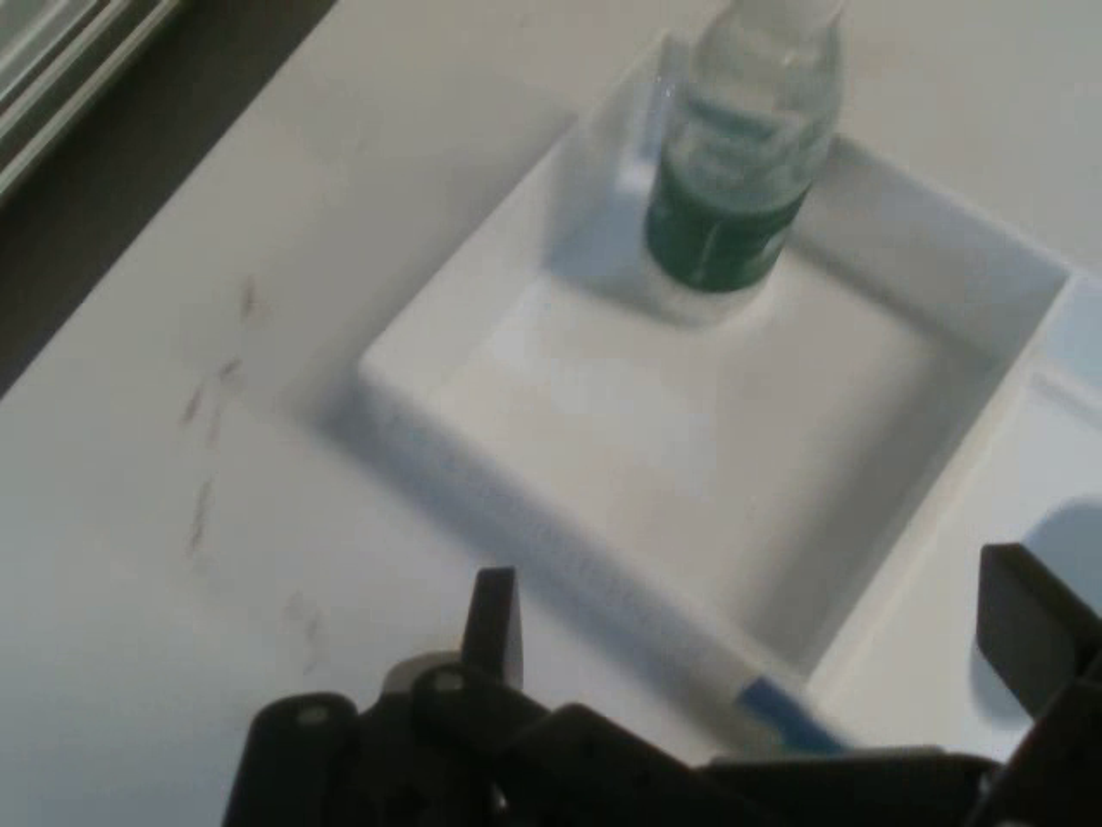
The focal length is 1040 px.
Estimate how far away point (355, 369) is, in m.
0.475
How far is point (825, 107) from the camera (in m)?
0.362
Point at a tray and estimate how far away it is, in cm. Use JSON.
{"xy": [720, 481], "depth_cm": 45.6}
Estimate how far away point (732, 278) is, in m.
0.442
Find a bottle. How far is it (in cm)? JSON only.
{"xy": [751, 121], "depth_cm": 36.3}
